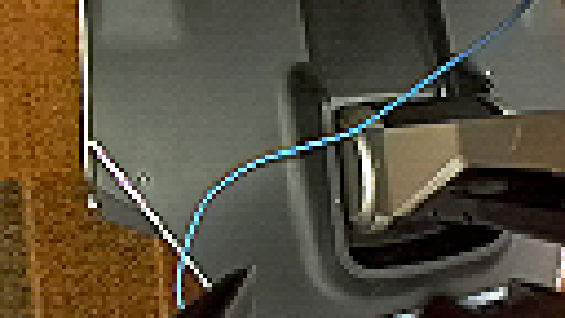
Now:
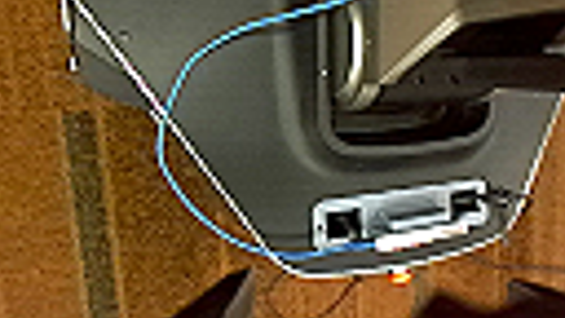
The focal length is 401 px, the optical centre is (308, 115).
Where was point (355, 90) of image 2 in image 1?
[369, 217]
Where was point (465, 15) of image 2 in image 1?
[468, 160]
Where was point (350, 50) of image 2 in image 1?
[360, 178]
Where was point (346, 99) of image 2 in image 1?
[362, 223]
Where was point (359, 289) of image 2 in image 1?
out of view
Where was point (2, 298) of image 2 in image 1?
out of view
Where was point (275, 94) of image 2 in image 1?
[290, 223]
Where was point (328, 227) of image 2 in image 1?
out of view
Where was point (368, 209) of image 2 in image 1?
out of view
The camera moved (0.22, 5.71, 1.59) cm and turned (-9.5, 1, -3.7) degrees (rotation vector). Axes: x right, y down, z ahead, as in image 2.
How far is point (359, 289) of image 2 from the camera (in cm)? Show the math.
In image 1: out of view, so can't triangulate
Depth ≈ 83.0 cm
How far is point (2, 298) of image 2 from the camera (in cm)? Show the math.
In image 1: out of view, so can't triangulate
Depth ≈ 62.0 cm
